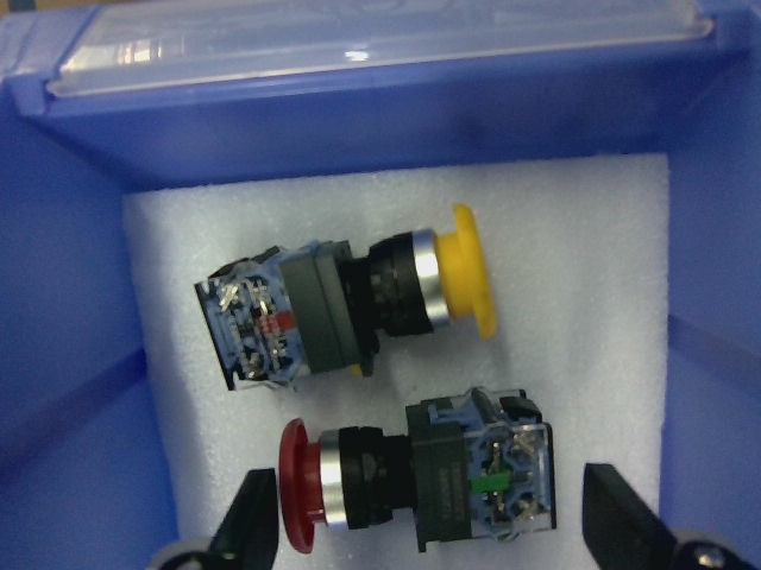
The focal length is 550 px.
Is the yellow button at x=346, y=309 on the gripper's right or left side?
left

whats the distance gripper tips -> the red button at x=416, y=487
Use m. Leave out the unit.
0.004

